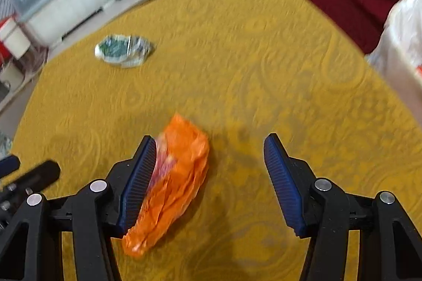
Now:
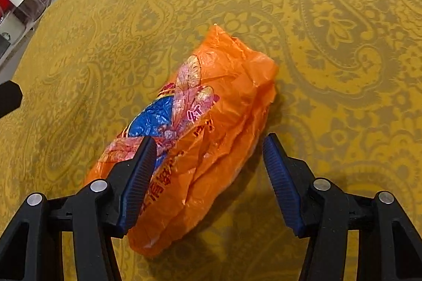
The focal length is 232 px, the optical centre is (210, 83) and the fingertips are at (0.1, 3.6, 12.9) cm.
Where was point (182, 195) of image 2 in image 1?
[155, 219]
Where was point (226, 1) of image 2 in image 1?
[188, 88]
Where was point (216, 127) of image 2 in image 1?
[175, 180]
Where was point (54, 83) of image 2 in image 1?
[60, 140]
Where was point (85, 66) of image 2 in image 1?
[86, 129]
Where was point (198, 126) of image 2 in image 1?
[164, 179]
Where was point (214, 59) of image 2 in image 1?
[175, 136]
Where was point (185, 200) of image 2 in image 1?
[157, 221]
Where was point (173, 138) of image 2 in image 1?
[151, 186]
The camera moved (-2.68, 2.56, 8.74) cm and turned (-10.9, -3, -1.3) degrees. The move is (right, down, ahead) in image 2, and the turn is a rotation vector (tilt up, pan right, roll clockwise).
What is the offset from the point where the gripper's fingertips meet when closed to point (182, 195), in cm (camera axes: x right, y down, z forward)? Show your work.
Same point in image 1: (155, 219)
Lens distortion: too large to triangulate
Depth by eye ≈ 11.1 cm
Right of the camera ≈ -1.5 cm
Down from the camera ≈ 5.9 cm
Offset = (right, down, depth) − fingertips = (-1.5, 5.9, 11.1) − (0.1, 3.6, 12.9) = (-1.6, 2.3, -1.8) cm
Would closing now pinch that exact spot? maybe
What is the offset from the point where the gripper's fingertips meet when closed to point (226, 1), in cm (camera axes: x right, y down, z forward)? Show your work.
Same point in image 1: (188, 88)
Lens distortion: too large to triangulate
Depth by eye ≈ 20.7 cm
Right of the camera ≈ 1.5 cm
Down from the camera ≈ -7.6 cm
Offset = (right, down, depth) − fingertips = (1.5, -7.6, 20.7) − (0.1, 3.6, 12.9) = (1.4, -11.2, 7.8) cm
Would closing now pinch that exact spot? no
